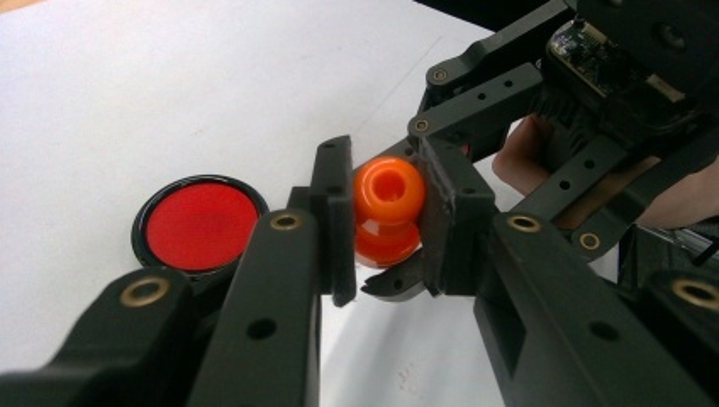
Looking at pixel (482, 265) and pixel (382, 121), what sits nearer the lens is pixel (482, 265).
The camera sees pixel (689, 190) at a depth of 14.1 centimeters.
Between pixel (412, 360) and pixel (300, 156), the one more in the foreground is pixel (412, 360).
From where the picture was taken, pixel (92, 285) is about 17.5 centimeters away.
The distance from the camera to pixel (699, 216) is 15.4 centimeters.
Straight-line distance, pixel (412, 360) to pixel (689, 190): 13.6 centimeters.
